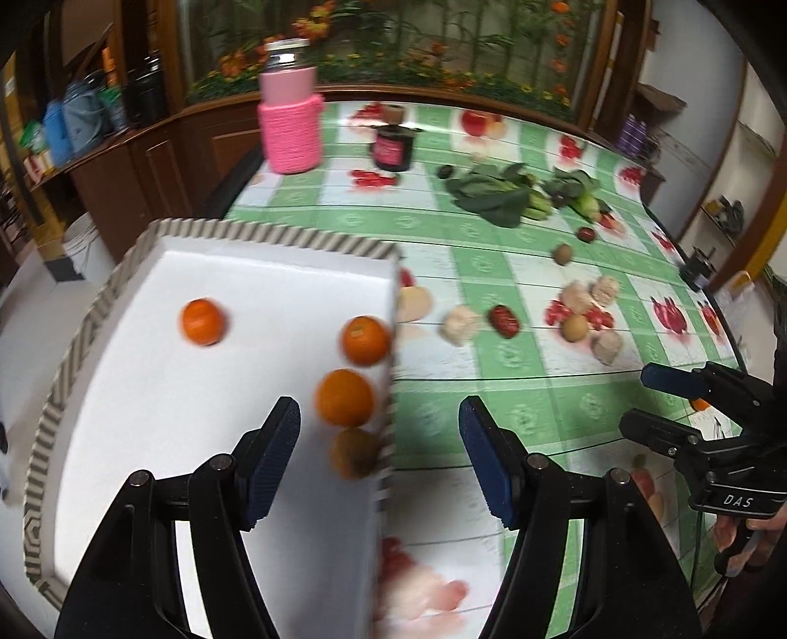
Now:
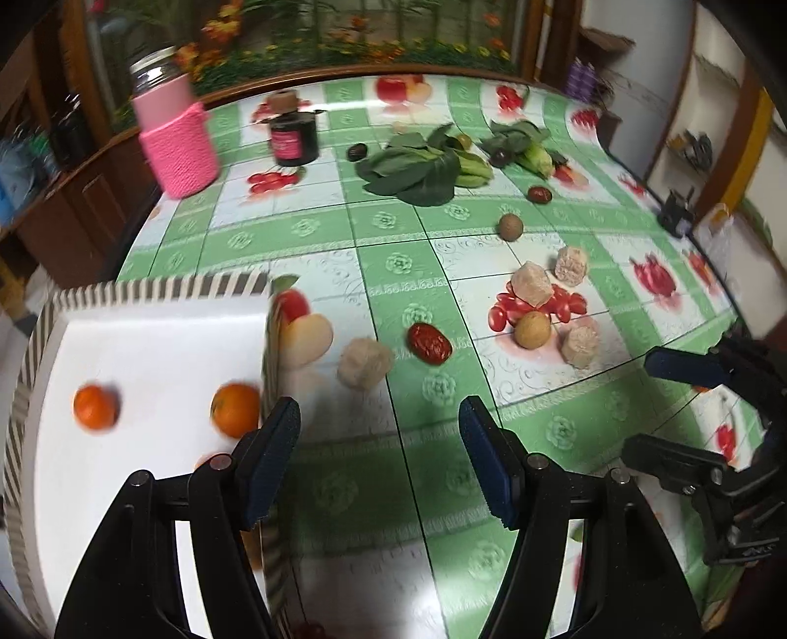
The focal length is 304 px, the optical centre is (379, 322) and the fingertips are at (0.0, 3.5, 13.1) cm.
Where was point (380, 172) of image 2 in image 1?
[467, 193]
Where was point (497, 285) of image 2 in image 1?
[550, 294]
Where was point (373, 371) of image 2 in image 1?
[465, 333]
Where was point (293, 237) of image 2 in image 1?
[398, 227]
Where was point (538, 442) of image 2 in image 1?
[574, 409]
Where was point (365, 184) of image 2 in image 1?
[453, 199]
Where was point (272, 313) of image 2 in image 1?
[394, 276]
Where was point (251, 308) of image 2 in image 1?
[375, 269]
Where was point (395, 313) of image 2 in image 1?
[479, 297]
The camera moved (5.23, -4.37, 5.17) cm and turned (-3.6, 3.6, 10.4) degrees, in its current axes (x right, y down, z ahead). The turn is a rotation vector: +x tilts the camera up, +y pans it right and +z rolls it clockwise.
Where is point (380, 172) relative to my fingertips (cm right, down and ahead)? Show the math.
Same point in image 1: (467, 193)
Lens distortion: too large to triangulate
Depth by eye: about 27.8 cm
Right of the camera: about 0.2 cm
Down from the camera: about -15.0 cm
From the fingertips = (right, down, depth) - fingertips = (0.2, -15.0, 27.8) - (0.0, 3.5, 13.1) = (0.2, -18.5, 14.7) cm
Would the fingertips close on that exact spot? no
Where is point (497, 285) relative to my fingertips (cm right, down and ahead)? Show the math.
Same point in image 1: (550, 294)
Lens distortion: too large to triangulate
Depth by eye: about 21.1 cm
Right of the camera: about 8.7 cm
Down from the camera: about -2.8 cm
From the fingertips = (right, down, depth) - fingertips = (8.7, -2.8, 21.1) - (0.0, 3.5, 13.1) = (8.7, -6.3, 8.0) cm
Would the fingertips close on that exact spot? no
